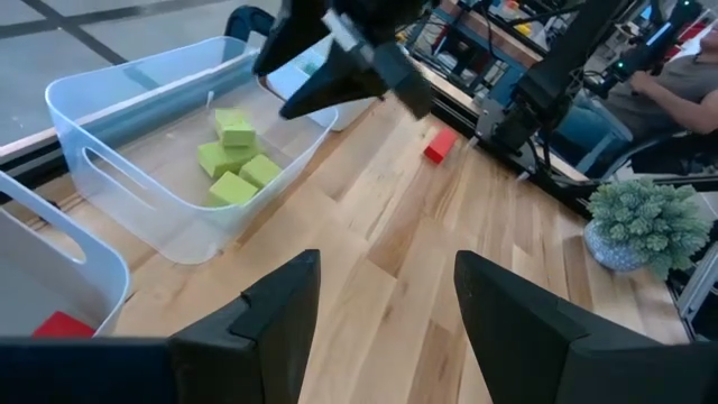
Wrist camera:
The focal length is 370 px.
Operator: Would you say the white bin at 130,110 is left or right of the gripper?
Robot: Easy: left.
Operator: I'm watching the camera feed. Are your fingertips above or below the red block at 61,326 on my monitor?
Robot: In the picture, the fingertips are above the red block at 61,326.
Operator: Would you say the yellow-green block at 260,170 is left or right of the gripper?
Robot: Easy: left.
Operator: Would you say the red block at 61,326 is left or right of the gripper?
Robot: Easy: left.
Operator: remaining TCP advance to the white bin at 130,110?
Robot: 21.2 centimetres ahead.
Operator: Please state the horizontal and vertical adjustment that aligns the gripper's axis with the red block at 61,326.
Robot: To line the gripper up with the red block at 61,326 in its own frame, it should move 17.6 centimetres to the left and 7.5 centimetres down.
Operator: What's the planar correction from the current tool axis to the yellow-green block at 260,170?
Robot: Move the gripper 9.9 centimetres to the left and 2.5 centimetres down.
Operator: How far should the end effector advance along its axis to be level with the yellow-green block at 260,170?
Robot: Estimated 21.5 centimetres.
